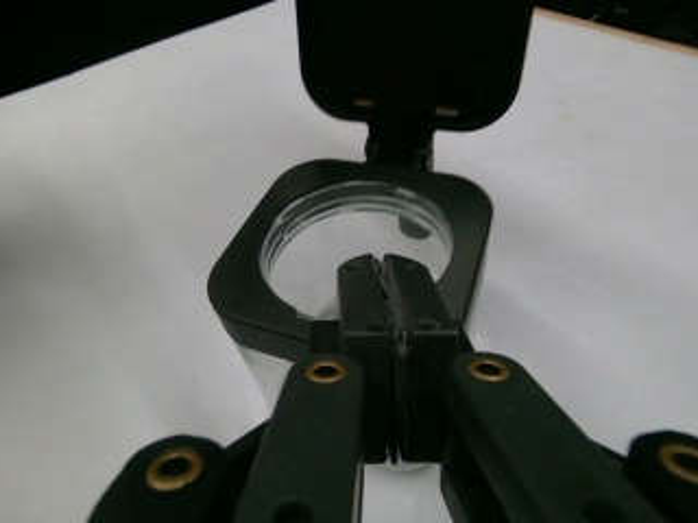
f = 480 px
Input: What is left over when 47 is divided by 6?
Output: The remainder is 5.
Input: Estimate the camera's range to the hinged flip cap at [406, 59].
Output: 14.4 cm
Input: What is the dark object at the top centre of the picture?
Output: It is a black flip lid, standing open on its hinge.
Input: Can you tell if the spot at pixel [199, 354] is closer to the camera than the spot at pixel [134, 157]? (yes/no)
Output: yes
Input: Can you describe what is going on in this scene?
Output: A black gripper with brass-coloured rings at its joints reaches in from the bottom of the view, with its two jaws close together. In front of it, a clear container with a black rounded-square rim and its hinged lid open rests on a plain white surface. The areas beyond the white surface are mostly dark.
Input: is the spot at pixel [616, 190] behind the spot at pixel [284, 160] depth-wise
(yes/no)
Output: no
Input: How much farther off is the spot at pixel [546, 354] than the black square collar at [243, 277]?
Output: 6.9 cm
